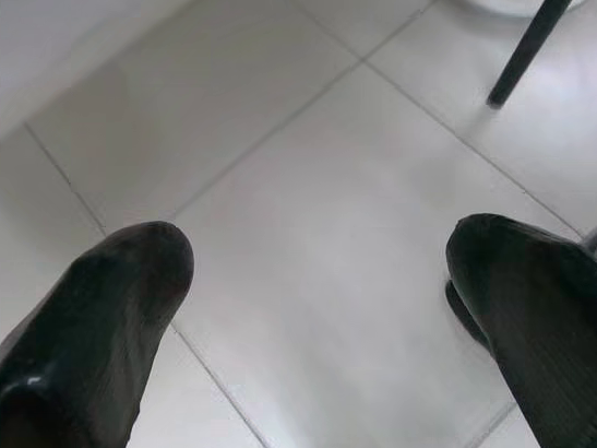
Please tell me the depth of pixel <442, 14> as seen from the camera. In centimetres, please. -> Approximately 87.2cm.
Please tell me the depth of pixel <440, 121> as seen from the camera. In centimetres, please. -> Approximately 79.6cm.
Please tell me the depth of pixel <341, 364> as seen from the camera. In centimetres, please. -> Approximately 65.2cm.
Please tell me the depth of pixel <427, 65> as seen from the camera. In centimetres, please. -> Approximately 84.0cm.
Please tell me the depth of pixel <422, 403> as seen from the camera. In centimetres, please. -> Approximately 62.8cm.
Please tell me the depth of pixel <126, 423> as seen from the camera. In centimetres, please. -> Approximately 7.3cm.
